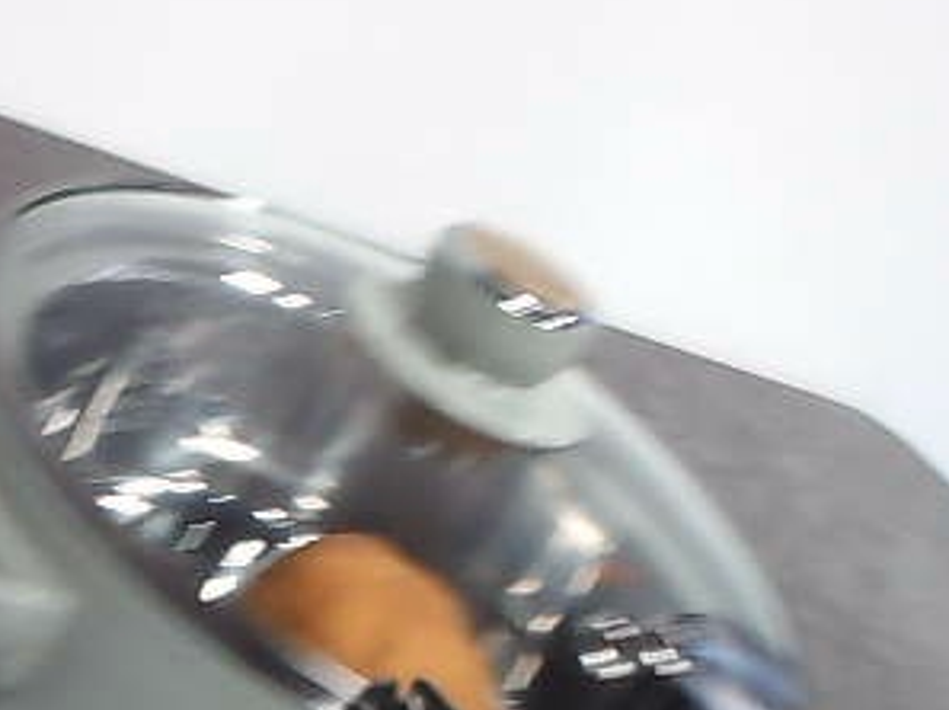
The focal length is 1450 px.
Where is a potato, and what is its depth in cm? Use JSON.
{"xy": [369, 615], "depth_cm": 36.4}
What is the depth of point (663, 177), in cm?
104.2
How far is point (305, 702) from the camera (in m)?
0.267
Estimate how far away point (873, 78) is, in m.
1.058
